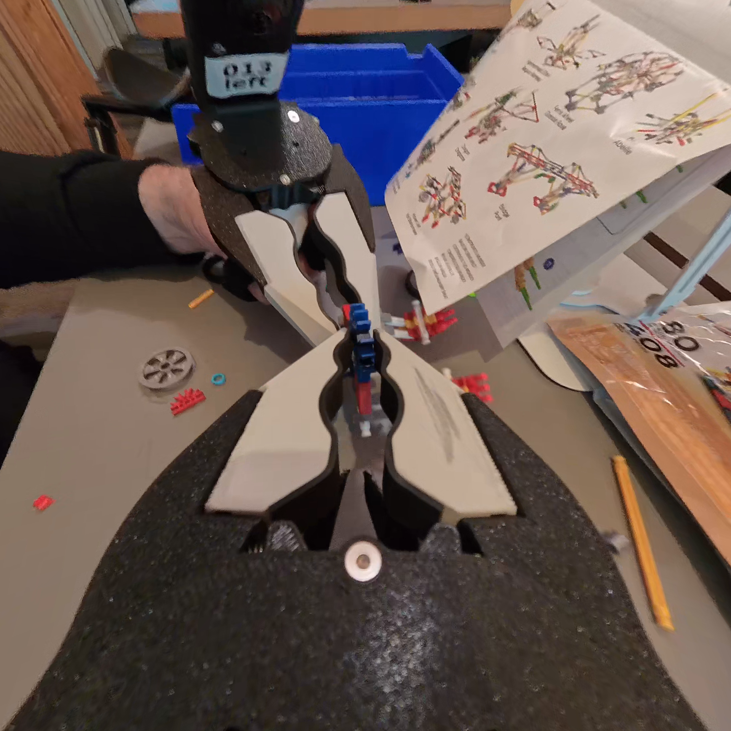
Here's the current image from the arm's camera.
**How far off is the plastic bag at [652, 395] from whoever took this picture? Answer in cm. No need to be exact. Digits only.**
21

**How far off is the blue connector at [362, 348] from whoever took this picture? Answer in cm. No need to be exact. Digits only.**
14

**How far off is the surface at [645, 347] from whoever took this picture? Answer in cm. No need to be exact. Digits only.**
24

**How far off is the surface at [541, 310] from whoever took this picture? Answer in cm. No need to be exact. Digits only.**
19

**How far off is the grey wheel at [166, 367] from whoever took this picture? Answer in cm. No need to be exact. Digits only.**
24

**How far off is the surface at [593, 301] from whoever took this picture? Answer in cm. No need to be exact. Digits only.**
27

